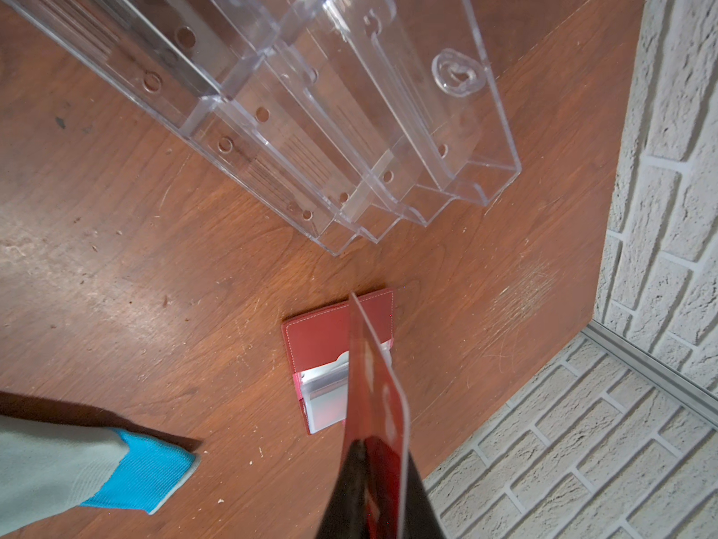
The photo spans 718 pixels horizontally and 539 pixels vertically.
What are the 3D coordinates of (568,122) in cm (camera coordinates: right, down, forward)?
(21.2, -13.8, 29.5)

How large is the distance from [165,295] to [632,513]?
76.3 cm

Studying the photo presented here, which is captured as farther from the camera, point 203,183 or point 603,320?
point 603,320

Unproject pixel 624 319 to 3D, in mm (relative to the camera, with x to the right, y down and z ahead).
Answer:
(535, 93, 567)

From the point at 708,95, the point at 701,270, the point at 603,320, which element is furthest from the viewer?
the point at 603,320

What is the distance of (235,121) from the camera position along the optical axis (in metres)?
0.172

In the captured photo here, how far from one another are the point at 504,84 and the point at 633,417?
0.666 meters

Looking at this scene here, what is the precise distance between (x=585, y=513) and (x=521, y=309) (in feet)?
1.302

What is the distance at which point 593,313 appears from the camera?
0.639 m

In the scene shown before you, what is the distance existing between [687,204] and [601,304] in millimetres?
310

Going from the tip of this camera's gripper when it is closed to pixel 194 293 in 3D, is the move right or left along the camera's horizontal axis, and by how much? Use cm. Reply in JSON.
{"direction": "left", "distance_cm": 11.4}

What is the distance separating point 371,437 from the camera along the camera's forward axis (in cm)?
8.1

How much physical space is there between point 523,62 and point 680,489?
0.696 m

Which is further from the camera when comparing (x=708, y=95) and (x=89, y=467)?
(x=708, y=95)

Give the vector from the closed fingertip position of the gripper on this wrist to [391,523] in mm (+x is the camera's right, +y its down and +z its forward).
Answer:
(2, -3, -29)

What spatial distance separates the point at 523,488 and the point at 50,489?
0.700 m

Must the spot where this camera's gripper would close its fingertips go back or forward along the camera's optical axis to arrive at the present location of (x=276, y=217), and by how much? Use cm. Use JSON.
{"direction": "forward", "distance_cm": 11.6}

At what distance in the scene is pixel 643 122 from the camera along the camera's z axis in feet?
1.092

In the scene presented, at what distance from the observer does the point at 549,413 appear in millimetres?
617

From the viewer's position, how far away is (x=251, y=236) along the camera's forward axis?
0.207m

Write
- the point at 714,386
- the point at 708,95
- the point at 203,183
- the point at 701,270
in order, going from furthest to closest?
the point at 714,386, the point at 701,270, the point at 708,95, the point at 203,183

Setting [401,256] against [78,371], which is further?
[401,256]

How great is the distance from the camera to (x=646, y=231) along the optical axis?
0.414m

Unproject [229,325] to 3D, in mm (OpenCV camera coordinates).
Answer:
(-96, 39, 231)

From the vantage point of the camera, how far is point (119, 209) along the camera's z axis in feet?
0.555

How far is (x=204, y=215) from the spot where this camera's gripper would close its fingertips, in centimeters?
16.1

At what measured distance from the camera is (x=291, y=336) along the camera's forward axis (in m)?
0.254
